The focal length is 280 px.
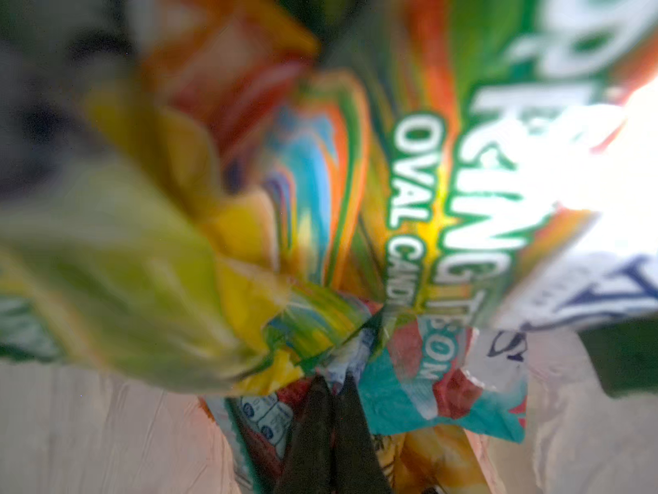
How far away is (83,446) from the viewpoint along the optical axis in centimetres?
19.4

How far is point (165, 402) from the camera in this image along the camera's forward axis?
0.610ft

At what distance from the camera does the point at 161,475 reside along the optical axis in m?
0.201

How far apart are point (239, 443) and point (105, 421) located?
167 millimetres

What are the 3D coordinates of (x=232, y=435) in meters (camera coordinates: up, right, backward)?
(-0.054, -0.030, -0.088)

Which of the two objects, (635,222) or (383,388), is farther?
(383,388)

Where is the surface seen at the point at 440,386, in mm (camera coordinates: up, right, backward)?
(-43, 37, -93)

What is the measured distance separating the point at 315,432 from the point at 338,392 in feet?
0.053

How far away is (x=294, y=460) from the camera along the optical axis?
2.45 inches

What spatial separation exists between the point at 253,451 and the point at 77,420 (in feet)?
0.601

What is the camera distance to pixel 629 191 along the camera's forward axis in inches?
1.86

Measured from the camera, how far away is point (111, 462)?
0.653ft

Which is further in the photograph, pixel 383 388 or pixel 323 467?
pixel 383 388

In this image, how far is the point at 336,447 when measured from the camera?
0.067 m

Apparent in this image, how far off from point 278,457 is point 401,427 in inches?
1.58

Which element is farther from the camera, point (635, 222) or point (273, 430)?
point (273, 430)

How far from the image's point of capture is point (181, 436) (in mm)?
194
